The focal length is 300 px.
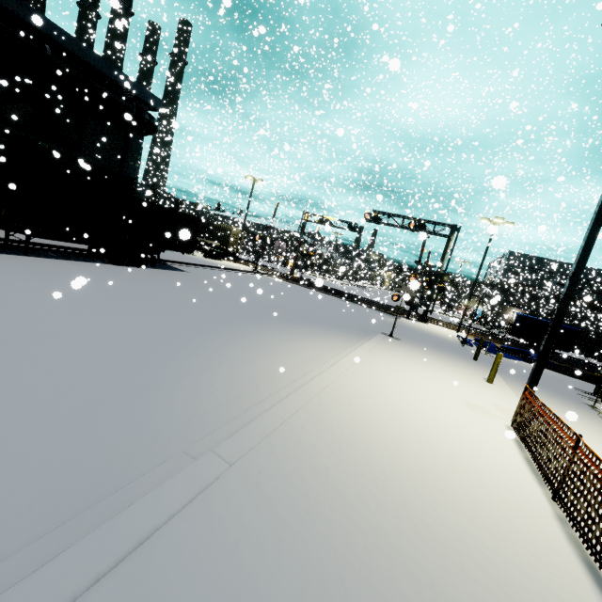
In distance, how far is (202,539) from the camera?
259cm

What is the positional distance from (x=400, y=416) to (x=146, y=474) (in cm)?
472

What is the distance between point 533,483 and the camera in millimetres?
4992

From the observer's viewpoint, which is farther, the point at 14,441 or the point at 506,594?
the point at 14,441

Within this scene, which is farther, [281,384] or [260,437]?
[281,384]

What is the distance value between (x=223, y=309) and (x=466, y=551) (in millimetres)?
10528

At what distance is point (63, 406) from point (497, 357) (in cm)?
1252

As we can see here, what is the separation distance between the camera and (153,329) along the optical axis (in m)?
7.94

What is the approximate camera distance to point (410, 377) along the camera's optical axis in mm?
9078

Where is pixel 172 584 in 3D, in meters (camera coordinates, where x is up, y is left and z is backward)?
(-2.09, 0.94, -2.21)

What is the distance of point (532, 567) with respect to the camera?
3264 millimetres

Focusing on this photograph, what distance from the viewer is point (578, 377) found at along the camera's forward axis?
19.6m

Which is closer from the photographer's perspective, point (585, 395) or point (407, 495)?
point (407, 495)

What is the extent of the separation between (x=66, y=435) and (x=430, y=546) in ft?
14.3

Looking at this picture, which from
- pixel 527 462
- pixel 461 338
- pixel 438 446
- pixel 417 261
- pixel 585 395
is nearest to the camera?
pixel 438 446

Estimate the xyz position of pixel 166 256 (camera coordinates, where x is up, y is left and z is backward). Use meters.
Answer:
(3.43, 10.36, -23.11)

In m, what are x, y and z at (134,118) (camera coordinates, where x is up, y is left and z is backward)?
(11.85, 10.76, -19.50)

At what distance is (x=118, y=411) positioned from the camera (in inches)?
171

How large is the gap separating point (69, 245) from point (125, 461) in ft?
55.3

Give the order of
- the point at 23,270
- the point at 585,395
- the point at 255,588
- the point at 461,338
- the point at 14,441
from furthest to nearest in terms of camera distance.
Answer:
the point at 461,338 → the point at 585,395 → the point at 23,270 → the point at 14,441 → the point at 255,588

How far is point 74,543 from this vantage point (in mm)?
2293

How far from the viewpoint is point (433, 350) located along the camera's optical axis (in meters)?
14.6

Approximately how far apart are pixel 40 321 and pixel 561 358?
36832mm
